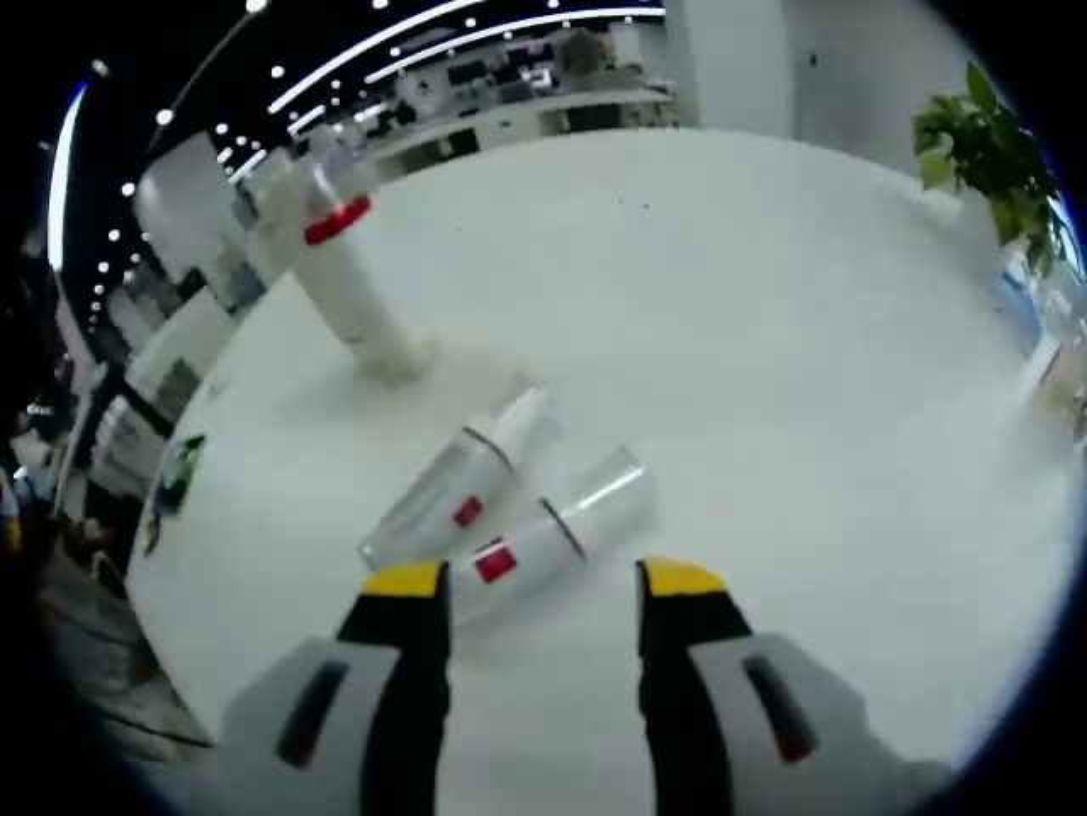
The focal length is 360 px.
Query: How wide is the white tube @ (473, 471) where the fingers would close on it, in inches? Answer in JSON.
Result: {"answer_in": 1.3}
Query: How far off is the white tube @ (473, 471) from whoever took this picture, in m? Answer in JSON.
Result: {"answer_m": 0.153}
